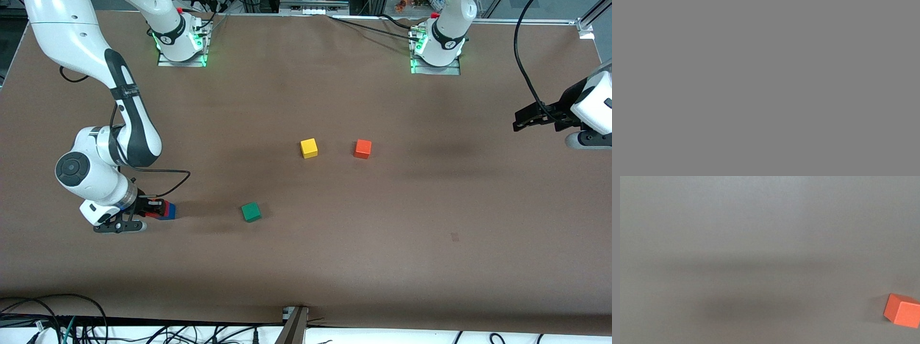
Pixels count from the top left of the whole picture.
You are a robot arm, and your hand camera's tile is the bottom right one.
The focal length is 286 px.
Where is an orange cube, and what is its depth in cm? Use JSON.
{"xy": [903, 310], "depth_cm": 54.7}
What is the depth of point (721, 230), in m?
0.559
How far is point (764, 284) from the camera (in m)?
0.584
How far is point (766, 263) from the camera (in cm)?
57.4
